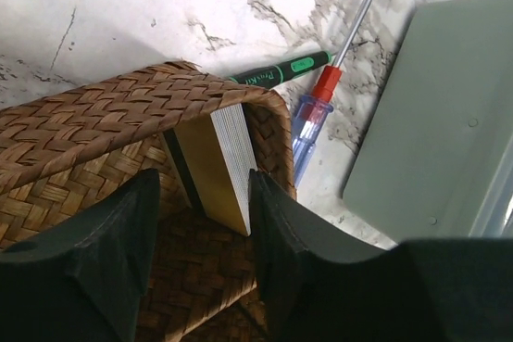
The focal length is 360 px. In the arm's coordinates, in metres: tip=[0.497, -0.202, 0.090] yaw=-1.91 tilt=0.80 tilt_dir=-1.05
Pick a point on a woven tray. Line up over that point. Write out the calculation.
Woven tray: at (11, 171)
Going straight down, the gripper lands at: (140, 138)
Gap right in the image ≈ -0.066 m
Gap up in the image ≈ 0.020 m (measured parallel to the ground, though from here the point appears below the landing spot)
Image right, in the arm's axes = (cos(yaw), sin(yaw)) = (cos(-1.91), sin(-1.91)) = (-0.333, -0.943)
Image up, in the arm's axes = (-sin(yaw), cos(yaw)) = (0.943, -0.333)
Move = gap right × image right + gap up × image up = -0.066 × (-0.333, -0.943) + 0.020 × (0.943, -0.333) = (0.041, 0.056) m
Goal = tip + move = (0.497, -0.202) + (0.041, 0.056) = (0.538, -0.146) m
Length of the move = √(0.041² + 0.056²) = 0.069 m
Lined up already (within 0.02 m)? 0.069 ≥ 0.02, so no
